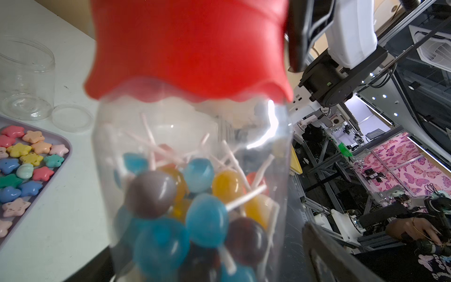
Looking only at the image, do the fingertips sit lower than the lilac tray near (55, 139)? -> yes
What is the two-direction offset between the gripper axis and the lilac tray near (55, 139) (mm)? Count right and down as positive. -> [-316, 42]
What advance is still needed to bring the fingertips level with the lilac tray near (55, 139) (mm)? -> 200
